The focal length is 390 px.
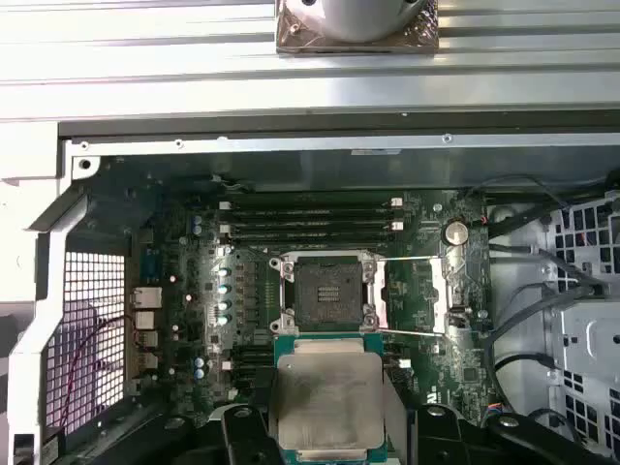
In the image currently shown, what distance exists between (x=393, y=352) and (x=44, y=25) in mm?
463

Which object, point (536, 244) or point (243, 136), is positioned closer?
point (243, 136)

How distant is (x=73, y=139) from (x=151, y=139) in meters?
0.042

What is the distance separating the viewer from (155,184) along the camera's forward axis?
29.4 centimetres

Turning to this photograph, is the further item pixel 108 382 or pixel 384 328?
pixel 384 328

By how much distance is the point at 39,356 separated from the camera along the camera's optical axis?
7.59 inches

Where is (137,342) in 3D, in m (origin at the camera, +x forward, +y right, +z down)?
(0.317, -0.141, 0.087)

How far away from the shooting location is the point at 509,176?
30.2 cm

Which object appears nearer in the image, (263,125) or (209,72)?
(263,125)

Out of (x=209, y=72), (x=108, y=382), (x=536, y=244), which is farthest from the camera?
(x=209, y=72)

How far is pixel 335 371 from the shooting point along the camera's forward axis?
0.514 feet

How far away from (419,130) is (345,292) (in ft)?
0.569

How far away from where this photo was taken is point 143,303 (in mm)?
311

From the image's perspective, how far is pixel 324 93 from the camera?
37.5 centimetres

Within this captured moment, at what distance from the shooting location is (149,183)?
0.934ft

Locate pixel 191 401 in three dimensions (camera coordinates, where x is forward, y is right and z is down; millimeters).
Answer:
(332, -101, 143)

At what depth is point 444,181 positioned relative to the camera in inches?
12.47

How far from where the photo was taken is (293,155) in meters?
0.241

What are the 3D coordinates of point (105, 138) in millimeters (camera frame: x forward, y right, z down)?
(199, -106, -52)

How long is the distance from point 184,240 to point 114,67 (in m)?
0.198

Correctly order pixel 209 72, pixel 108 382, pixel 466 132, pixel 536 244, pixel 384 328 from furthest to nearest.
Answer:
pixel 209 72 → pixel 536 244 → pixel 384 328 → pixel 108 382 → pixel 466 132

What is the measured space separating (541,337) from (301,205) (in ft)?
0.809

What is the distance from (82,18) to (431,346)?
46.5 centimetres
